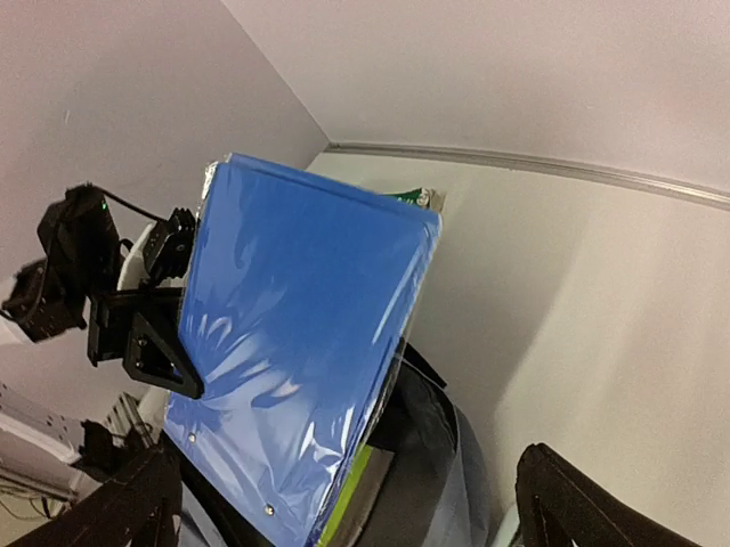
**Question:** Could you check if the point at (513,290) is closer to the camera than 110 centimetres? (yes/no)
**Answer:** Yes.

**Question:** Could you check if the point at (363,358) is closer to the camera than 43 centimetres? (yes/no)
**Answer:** Yes.

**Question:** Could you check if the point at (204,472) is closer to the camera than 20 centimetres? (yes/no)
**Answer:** No.

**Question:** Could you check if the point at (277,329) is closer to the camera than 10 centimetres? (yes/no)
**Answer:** No.

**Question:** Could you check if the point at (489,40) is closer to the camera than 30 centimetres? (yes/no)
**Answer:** No.

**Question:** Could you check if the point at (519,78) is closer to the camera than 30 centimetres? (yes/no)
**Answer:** No.

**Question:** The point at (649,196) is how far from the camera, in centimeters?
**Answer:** 41 centimetres.

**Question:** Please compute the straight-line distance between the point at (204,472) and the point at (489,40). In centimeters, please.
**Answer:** 56 centimetres.

